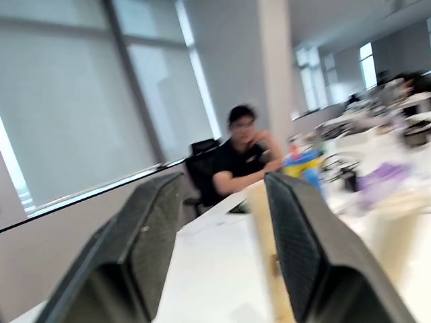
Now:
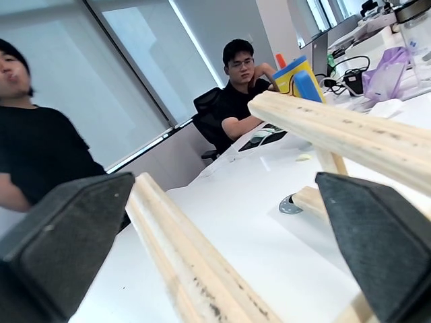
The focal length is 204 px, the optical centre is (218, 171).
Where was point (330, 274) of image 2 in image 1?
out of view
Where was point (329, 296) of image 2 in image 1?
out of view
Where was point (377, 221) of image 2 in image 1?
on the gripper
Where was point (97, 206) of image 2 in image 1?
on the gripper
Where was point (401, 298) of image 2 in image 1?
on the gripper
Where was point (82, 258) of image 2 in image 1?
on the gripper
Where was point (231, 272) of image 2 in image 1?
out of view
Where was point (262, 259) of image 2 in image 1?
out of view
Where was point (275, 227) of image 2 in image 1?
out of view
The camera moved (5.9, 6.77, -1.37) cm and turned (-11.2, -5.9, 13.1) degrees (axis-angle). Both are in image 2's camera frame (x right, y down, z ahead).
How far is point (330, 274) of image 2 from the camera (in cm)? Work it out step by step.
Match in image 1: out of view, so can't triangulate
Depth: about 21.7 cm
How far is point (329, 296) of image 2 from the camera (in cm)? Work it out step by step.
Match in image 1: out of view, so can't triangulate
Depth: about 20.0 cm
